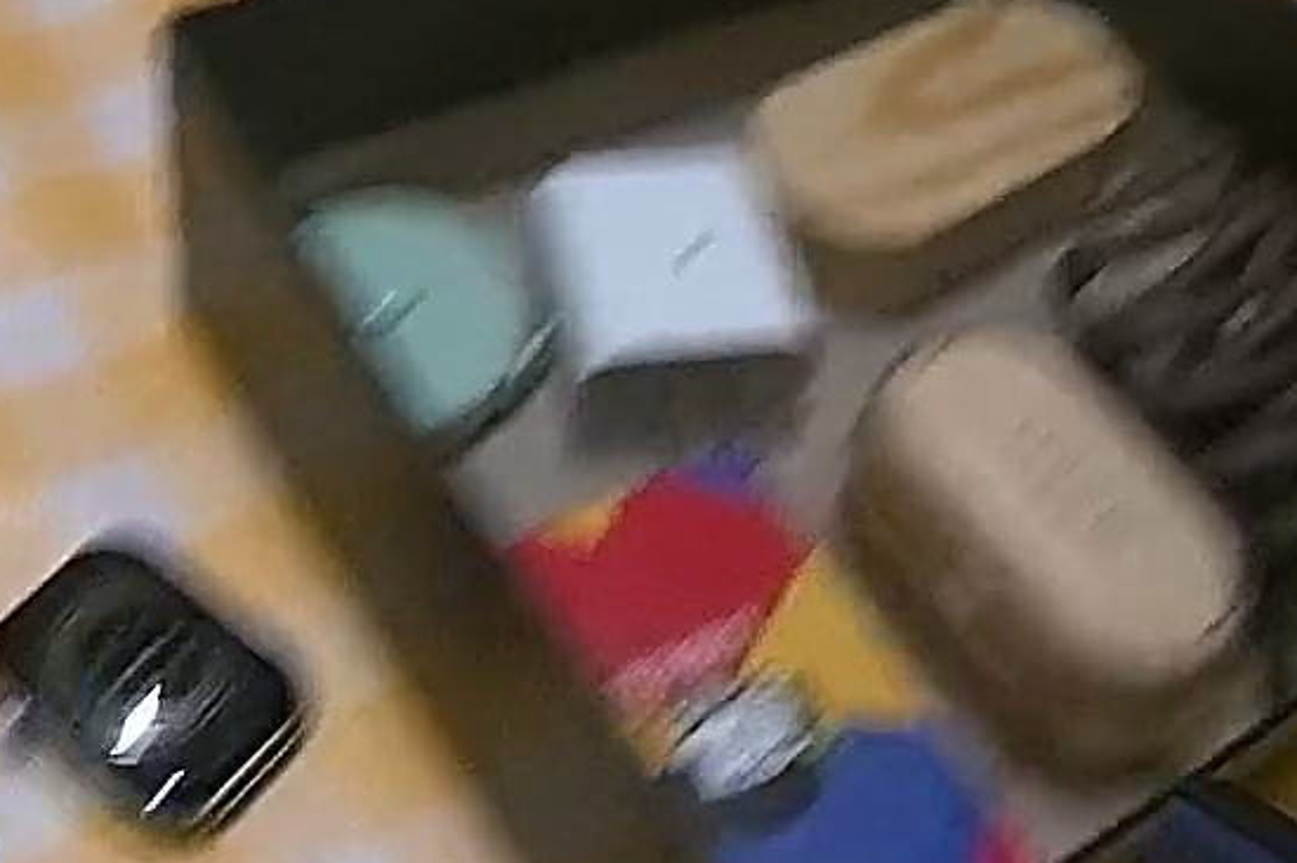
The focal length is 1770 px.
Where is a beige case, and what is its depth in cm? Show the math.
Pixel: (1045, 529)
Edge pixels: (924, 673), (1161, 447)
Size in pixels = √((1161 − 924)² + (673 − 447)²) = 327 px
Real size ≈ 5.2 cm
Depth = focal length × real size / size in pixels = 1770 × 5.2 / 327 = 28.1 cm
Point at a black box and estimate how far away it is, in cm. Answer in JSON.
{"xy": [338, 57], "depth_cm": 28.8}
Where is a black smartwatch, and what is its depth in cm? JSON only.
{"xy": [149, 694], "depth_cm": 25.3}
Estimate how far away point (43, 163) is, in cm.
32.0
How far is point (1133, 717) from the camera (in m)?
0.256
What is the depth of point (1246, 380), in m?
0.277
